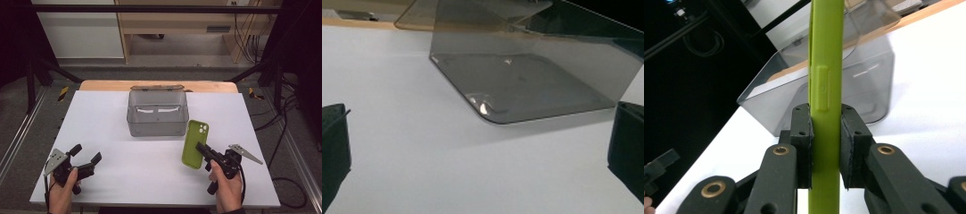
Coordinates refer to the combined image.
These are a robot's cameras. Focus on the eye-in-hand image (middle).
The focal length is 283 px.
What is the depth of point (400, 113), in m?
0.263
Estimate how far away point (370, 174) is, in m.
0.195
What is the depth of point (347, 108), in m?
0.253
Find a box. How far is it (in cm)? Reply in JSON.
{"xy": [538, 65], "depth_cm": 25.6}
